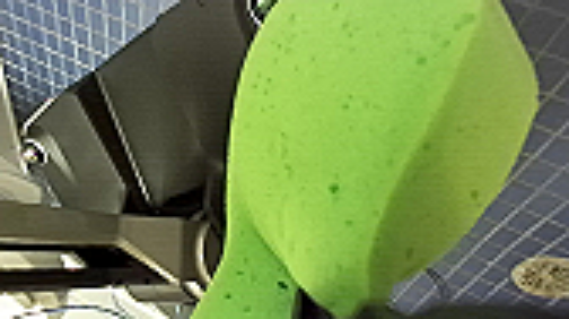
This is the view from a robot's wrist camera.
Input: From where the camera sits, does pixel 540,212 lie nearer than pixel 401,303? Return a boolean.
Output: true
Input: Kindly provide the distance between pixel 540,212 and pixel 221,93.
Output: about 65.6cm
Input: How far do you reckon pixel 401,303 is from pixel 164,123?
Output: about 78.4cm
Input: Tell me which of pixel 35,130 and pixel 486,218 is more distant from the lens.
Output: pixel 486,218
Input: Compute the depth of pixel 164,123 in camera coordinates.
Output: about 45.0cm
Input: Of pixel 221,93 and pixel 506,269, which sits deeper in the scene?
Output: pixel 506,269
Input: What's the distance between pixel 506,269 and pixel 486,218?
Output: about 15.6cm
